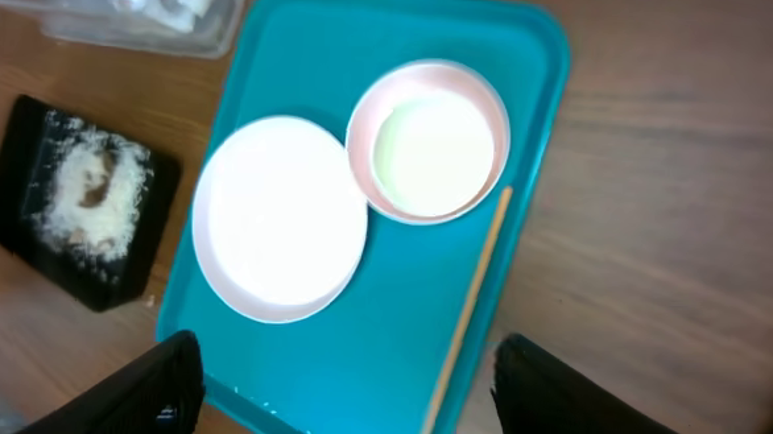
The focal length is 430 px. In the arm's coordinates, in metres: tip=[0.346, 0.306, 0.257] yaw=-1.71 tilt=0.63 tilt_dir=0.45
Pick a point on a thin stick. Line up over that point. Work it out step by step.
Thin stick: pixel (470, 293)
Where the gripper would land: (474, 267)
Offset right in the image ≈ -0.003 m
Offset up in the image ≈ -0.020 m
Image right, in the arm's axes = (cos(yaw), sin(yaw)) = (cos(-1.71), sin(-1.71)) = (-0.139, -0.990)
Image up, in the arm's axes = (-sin(yaw), cos(yaw)) = (0.990, -0.139)
Move = offset right · image right + offset up · image up = -0.003 · (-0.139, -0.990) + (-0.020) · (0.990, -0.139) = (-0.019, 0.006) m
Goal = tip + move = (0.346, 0.306) + (-0.019, 0.006) = (0.327, 0.312) m
Distance to move = √((-0.019)² + 0.006²) = 0.01992 m
Lined up already (within 0.02 m)? 0.01992 < 0.02, so yes
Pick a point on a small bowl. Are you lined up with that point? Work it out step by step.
Small bowl: pixel (429, 147)
Where the gripper would land: (474, 267)
Offset right in the image ≈ -0.033 m
Offset up in the image ≈ 0.098 m
Image right, in the arm's axes = (cos(yaw), sin(yaw)) = (cos(-1.71), sin(-1.71)) = (-0.139, -0.990)
Image up, in the arm's axes = (-sin(yaw), cos(yaw)) = (0.990, -0.139)
Move = offset right · image right + offset up · image up = -0.033 · (-0.139, -0.990) + 0.098 · (0.990, -0.139) = (0.102, 0.019) m
Goal = tip + move = (0.346, 0.306) + (0.102, 0.019) = (0.448, 0.325) m
Distance to move = √(0.102² + 0.019²) = 0.104 m
Lined up (within 0.02 m)? 0.104 ≥ 0.02, so no
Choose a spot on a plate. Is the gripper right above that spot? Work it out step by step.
Plate: pixel (278, 218)
Where the gripper would land: (474, 267)
Offset right in the image ≈ -0.181 m
Offset up in the image ≈ 0.041 m
Image right, in the arm's axes = (cos(yaw), sin(yaw)) = (cos(-1.71), sin(-1.71)) = (-0.139, -0.990)
Image up, in the arm's axes = (-sin(yaw), cos(yaw)) = (0.990, -0.139)
Move = offset right · image right + offset up · image up = -0.181 · (-0.139, -0.990) + 0.041 · (0.990, -0.139) = (0.066, 0.173) m
Goal = tip + move = (0.346, 0.306) + (0.066, 0.173) = (0.412, 0.479) m
Distance to move = √(0.066² + 0.173²) = 0.185 m
Lined up (within 0.02 m)? 0.185 ≥ 0.02, so no
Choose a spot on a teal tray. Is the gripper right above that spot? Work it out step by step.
Teal tray: pixel (509, 41)
Where the gripper would land: (474, 267)
Offset right in the image ≈ 0.031 m
Offset up in the image ≈ 0.181 m
Image right, in the arm's axes = (cos(yaw), sin(yaw)) = (cos(-1.71), sin(-1.71)) = (-0.139, -0.990)
Image up, in the arm's axes = (-sin(yaw), cos(yaw)) = (0.990, -0.139)
Move = offset right · image right + offset up · image up = 0.031 · (-0.139, -0.990) + 0.181 · (0.990, -0.139) = (0.175, -0.056) m
Goal = tip + move = (0.346, 0.306) + (0.175, -0.056) = (0.521, 0.250) m
Distance to move = √(0.175² + (-0.056)²) = 0.184 m
Lined up (within 0.02 m)? 0.184 ≥ 0.02, so no
